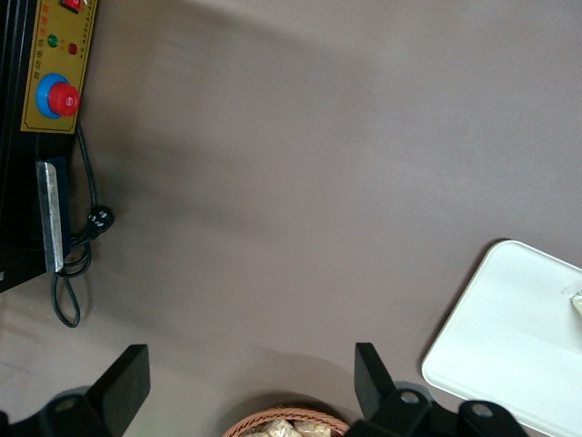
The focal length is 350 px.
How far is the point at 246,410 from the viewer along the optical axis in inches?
23.23

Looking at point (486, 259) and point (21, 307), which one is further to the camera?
point (21, 307)

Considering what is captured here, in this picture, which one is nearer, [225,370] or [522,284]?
[522,284]

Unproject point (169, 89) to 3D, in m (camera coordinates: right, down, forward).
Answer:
(-0.175, -0.189, 0.496)

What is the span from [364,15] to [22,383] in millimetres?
813

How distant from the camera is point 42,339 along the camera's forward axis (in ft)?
1.96

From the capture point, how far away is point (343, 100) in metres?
0.49

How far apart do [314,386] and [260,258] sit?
0.764 ft

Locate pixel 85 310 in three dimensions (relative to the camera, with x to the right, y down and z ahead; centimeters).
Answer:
(-34.5, 14.5, 58.0)

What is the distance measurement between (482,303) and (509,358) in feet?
0.36

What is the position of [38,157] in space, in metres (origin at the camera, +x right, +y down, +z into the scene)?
(-0.328, -0.085, 0.451)

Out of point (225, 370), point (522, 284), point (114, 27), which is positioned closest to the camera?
point (114, 27)

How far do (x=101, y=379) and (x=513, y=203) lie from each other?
0.55m

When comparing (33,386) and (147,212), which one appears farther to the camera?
(33,386)

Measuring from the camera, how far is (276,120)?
0.50 metres

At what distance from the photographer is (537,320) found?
0.54 metres

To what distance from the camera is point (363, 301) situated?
54.4cm

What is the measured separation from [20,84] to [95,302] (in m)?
0.34

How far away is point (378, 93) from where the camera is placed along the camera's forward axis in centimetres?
48.5

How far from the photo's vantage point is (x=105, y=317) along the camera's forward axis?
0.58m

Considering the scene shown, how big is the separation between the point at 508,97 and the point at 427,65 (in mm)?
120

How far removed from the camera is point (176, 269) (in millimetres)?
550

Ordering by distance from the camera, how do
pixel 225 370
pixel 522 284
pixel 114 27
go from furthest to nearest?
pixel 225 370 → pixel 522 284 → pixel 114 27
